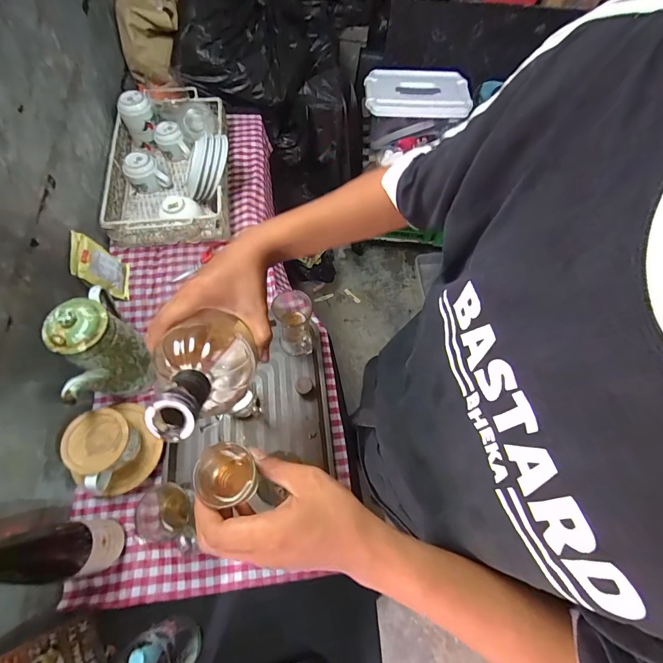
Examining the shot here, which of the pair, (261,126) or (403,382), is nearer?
(403,382)

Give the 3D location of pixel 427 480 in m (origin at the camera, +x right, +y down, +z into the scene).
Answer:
(0.092, 0.143, 0.348)

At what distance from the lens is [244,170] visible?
3.071ft

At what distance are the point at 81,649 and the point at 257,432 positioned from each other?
0.38m

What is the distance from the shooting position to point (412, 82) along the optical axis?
4.401 ft

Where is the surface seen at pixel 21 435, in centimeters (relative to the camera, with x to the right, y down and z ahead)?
(-43.9, 14.7, 51.6)

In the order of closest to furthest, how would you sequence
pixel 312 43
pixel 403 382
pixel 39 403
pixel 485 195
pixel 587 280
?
pixel 587 280 < pixel 485 195 < pixel 403 382 < pixel 39 403 < pixel 312 43

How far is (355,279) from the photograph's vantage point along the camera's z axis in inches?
65.22

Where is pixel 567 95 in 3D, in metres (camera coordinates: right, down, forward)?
(0.140, -0.140, 0.216)

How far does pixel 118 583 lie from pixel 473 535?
0.58m

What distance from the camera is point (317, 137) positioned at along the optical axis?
1.14 metres

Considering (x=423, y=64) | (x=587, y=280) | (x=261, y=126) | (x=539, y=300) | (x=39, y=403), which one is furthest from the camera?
(x=423, y=64)

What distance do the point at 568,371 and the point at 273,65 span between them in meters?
1.21

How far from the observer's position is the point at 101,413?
0.60 meters

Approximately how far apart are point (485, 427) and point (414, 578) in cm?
13.4

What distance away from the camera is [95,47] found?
2.806 ft

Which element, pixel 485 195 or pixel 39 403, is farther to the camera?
pixel 39 403

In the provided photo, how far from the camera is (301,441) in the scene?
0.69 m

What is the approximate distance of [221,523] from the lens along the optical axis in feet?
0.87

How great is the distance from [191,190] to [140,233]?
15.2 cm

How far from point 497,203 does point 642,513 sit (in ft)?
0.71

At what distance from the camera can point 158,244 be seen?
818 millimetres
